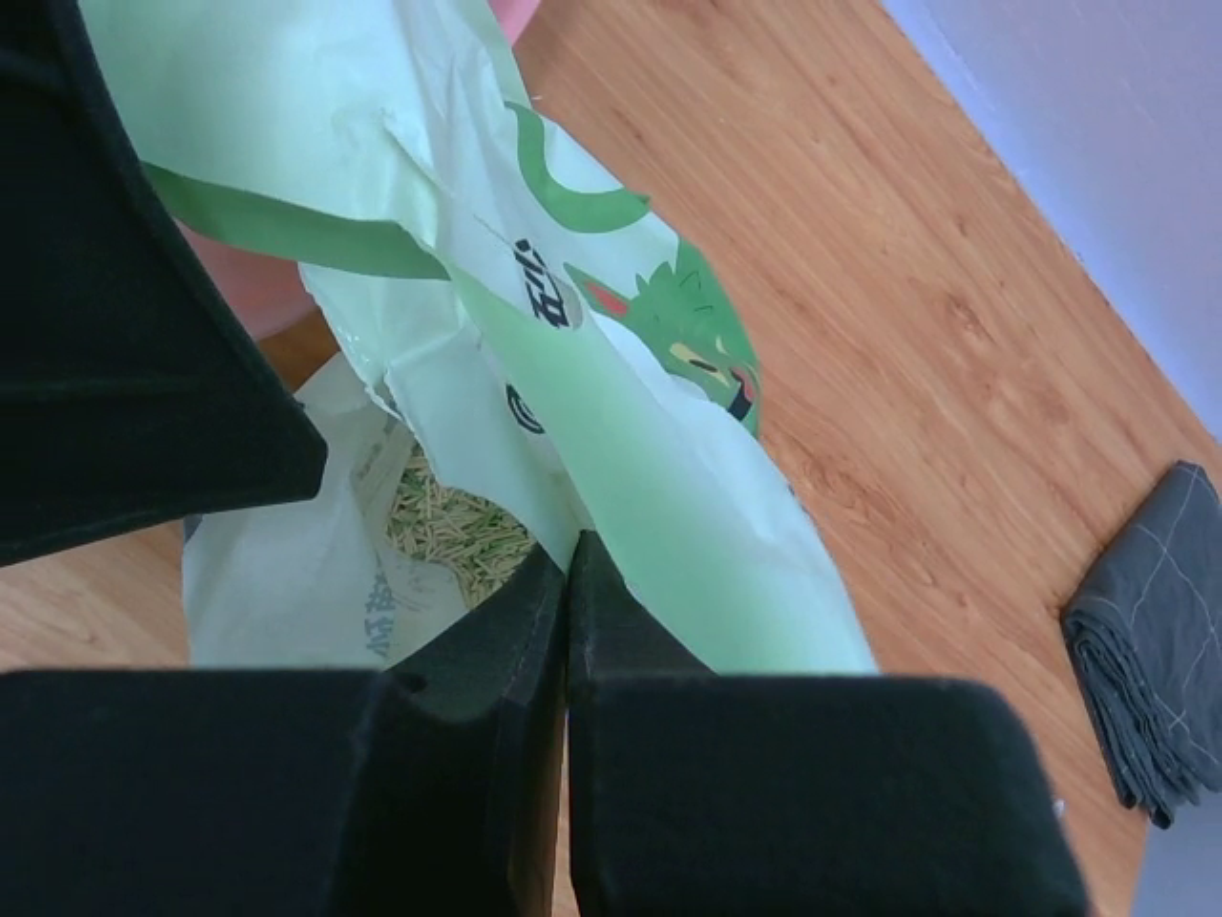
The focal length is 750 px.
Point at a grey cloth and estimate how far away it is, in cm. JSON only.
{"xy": [1142, 616], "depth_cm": 55.7}
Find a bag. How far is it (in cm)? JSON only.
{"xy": [302, 125], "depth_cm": 13.5}
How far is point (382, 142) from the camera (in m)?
0.14
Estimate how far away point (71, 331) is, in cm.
10.2
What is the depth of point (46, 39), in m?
0.08
